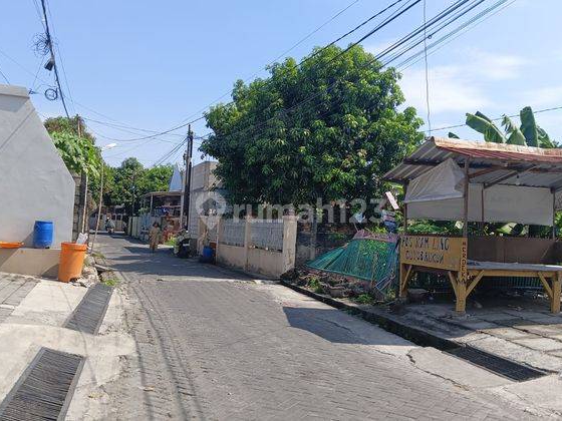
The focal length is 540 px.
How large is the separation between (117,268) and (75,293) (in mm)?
8002

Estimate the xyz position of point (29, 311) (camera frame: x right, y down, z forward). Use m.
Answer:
(-3.89, 1.56, 8.50)

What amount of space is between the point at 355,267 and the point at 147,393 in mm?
8475

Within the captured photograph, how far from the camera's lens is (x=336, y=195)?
690 inches

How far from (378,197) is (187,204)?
740 inches

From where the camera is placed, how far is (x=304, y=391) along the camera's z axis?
574 cm

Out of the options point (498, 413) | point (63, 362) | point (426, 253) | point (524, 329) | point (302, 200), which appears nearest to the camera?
point (498, 413)

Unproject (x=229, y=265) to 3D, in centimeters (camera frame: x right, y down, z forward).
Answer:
(-203, 215, 2140)

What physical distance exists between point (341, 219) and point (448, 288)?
7.09 meters

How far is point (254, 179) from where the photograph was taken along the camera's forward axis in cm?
1954

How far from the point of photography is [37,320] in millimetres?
7985

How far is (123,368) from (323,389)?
2.45 meters

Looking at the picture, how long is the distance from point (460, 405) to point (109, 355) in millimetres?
4358

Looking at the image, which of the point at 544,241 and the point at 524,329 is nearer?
the point at 524,329

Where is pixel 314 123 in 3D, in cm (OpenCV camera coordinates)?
(107, -277, 1731)

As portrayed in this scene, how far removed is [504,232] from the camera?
14.7 m

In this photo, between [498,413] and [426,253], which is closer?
[498,413]

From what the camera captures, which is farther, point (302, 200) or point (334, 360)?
point (302, 200)

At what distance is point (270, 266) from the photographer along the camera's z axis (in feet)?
57.2

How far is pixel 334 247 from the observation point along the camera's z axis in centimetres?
1566

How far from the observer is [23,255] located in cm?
1210

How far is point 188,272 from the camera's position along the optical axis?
1884cm

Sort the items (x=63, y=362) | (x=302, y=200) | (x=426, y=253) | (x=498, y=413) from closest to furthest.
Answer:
1. (x=498, y=413)
2. (x=63, y=362)
3. (x=426, y=253)
4. (x=302, y=200)
